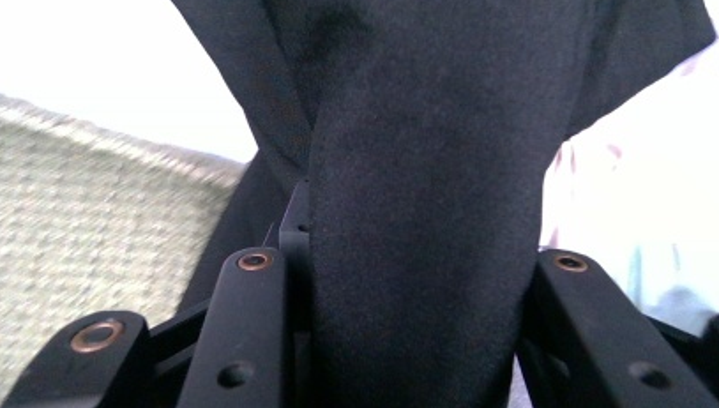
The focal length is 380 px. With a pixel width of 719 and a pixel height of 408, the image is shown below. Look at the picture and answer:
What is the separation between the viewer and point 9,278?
0.992 ft

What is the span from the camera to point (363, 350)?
0.072 metres

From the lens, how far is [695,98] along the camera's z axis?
1.034 ft

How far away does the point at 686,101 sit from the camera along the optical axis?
315 millimetres

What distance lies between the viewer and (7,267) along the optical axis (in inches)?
11.88

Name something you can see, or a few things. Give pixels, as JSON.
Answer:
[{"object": "black fabric", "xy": [414, 195]}]

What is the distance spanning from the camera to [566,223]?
32.3 cm

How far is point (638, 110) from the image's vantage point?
0.317 m

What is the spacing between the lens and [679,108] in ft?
1.037
